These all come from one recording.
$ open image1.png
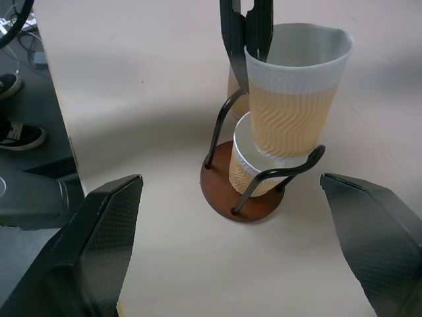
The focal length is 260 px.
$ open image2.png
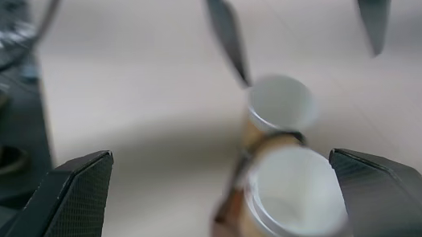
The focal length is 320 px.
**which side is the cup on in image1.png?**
Right

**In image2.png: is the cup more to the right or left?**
Right

